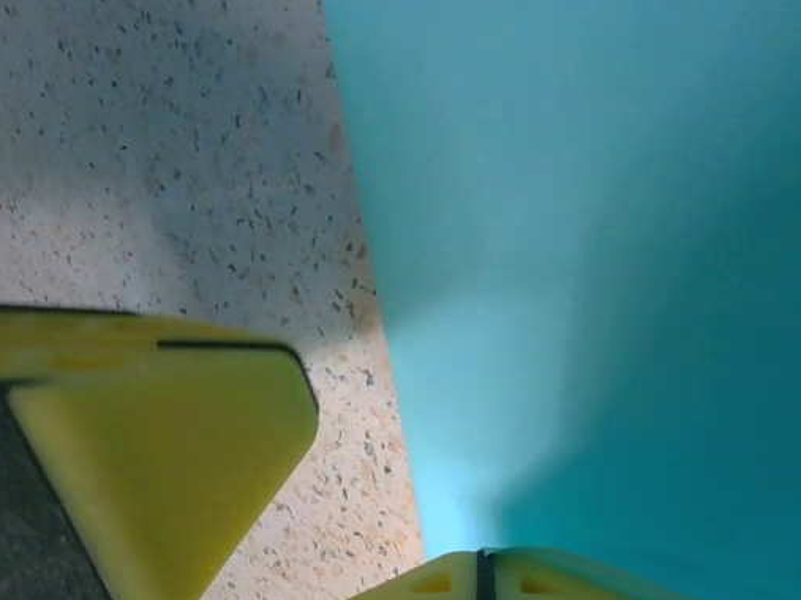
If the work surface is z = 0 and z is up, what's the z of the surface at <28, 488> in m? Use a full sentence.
Relative to the work surface, the height of the surface at <28, 488> is 0.065 m.
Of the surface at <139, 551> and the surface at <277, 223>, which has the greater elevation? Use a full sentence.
The one that's higher is the surface at <139, 551>.
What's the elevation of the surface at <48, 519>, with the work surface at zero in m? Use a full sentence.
Measured up from the work surface, the surface at <48, 519> is at 0.065 m.
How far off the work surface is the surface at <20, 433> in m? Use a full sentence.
Relative to the work surface, the height of the surface at <20, 433> is 0.064 m.
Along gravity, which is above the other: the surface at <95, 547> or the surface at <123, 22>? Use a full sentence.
Of the surface at <95, 547> and the surface at <123, 22>, the surface at <95, 547> is higher.
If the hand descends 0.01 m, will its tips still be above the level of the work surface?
yes
